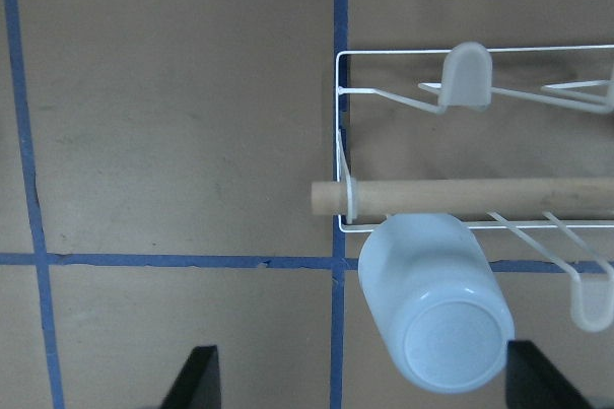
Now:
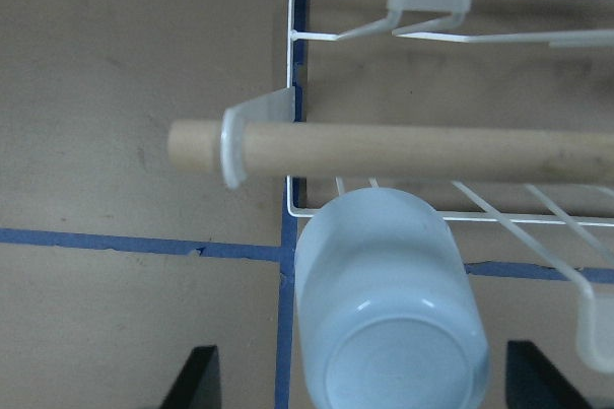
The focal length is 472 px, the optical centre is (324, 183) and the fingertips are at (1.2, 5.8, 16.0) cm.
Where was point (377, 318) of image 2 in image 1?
[437, 303]
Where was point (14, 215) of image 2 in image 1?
[113, 243]
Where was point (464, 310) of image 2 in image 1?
[494, 294]
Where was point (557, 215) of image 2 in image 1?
[551, 220]
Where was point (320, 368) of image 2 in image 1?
[400, 339]
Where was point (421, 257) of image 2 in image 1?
[462, 260]
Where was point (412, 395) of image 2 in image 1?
[462, 354]
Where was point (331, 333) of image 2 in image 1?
[405, 315]
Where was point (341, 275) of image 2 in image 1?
[407, 275]
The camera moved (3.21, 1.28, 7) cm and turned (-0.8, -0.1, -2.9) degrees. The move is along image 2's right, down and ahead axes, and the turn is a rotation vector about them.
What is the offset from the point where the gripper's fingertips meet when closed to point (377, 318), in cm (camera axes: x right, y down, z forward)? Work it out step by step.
In image 1: (437, 303)
Lens distortion: small
Without the rotation = (437, 303) rotated by (0.8, 0.1, 2.9) degrees = (431, 302)
Shift in x = 431 − 377 = 54 px
Pixels from centre = 431 − 324 = 107 px
Depth = (focal length × move right − pixels from centre × move ahead) ÷ shift = (472 × 3.21 − 107 × 7) ÷ 54 = (1515.12 − 749) ÷ 54 = 766.12 ÷ 54 = 14.2 cm
Right of the camera = (x − centre x) × depth ÷ focal length = (377 − 324) × 14.2 ÷ 472 = 1.6 cm
Down from the camera = (y − centre y) × depth ÷ focal length = (318 − 183) × 14.2 ÷ 472 = 4.1 cm
From the fingertips = (right, down, depth) − fingertips = (1.6, 4.1, 14.2) − (1.2, 5.8, 16.0) = (0.4, -1.7, -1.8) cm
Would closing now pinch that exact spot? no
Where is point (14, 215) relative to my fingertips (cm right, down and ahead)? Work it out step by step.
In image 1: (113, 243)
Lens distortion: small
Without the rotation = (113, 243) rotated by (0.8, 0.1, 2.9) degrees = (112, 226)
Shift in x = 112 − 14 = 98 px
Pixels from centre = 112 − 324 = -212 px
Depth = (focal length × move right − pixels from centre × move ahead) ÷ shift = (472 × 3.21 − (-212) × 7) ÷ 98 = (1515.12 − (-1484)) ÷ 98 = 2999.12 ÷ 98 = 30.6 cm
Right of the camera = (x − centre x) × depth ÷ focal length = (14 − 324) × 30.6 ÷ 472 = -20.1 cm
Down from the camera = (y − centre y) × depth ÷ focal length = (215 − 183) × 30.6 ÷ 472 = 2.1 cm
From the fingertips = (right, down, depth) − fingertips = (-20.1, 2.1, 30.6) − (1.2, 5.8, 16.0) = (-21.3, -3.7, 14.6) cm
Would closing now pinch that exact spot? no
